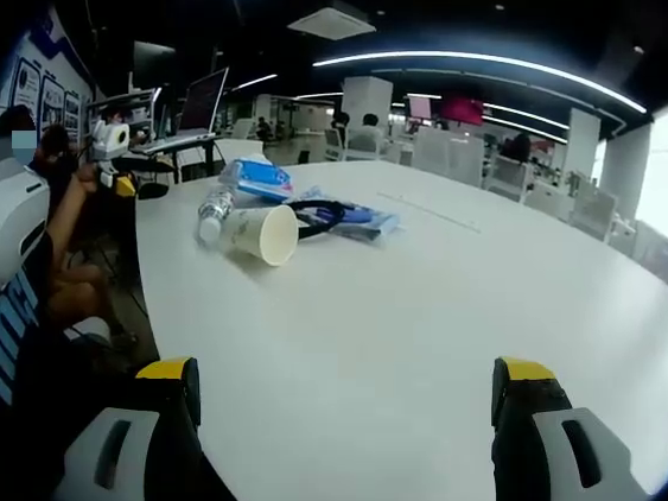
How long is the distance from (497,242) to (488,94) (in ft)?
18.88

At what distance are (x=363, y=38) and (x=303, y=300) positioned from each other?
15.699 feet

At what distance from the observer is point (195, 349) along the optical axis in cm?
18.9

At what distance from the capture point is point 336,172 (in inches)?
34.96

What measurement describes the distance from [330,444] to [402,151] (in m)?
4.08

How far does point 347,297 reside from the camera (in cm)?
27.6

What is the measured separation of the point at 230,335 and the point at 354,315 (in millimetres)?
124

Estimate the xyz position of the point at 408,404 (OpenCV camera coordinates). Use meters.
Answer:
(0.056, 0.118, 0.161)

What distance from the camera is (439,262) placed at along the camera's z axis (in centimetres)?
35.6

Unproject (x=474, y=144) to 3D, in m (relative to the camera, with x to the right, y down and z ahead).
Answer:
(0.917, -0.703, 1.371)

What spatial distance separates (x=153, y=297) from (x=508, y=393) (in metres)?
0.33

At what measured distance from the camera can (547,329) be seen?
0.22 metres

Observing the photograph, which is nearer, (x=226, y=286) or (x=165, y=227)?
(x=226, y=286)

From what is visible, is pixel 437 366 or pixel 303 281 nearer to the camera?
pixel 437 366

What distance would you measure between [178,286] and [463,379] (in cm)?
31.9

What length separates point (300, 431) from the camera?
0.14 metres

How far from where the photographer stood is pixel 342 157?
337.8cm

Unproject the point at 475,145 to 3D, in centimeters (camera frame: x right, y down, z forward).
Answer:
(92.3, -69.4, 136.8)

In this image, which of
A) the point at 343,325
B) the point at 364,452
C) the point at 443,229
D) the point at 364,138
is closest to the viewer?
the point at 364,452

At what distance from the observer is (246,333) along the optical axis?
216 mm

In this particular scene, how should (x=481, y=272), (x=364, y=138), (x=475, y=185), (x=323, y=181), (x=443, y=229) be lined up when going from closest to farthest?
(x=481, y=272) → (x=443, y=229) → (x=323, y=181) → (x=475, y=185) → (x=364, y=138)

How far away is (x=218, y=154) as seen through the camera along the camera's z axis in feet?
6.30

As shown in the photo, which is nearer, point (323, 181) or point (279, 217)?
point (279, 217)
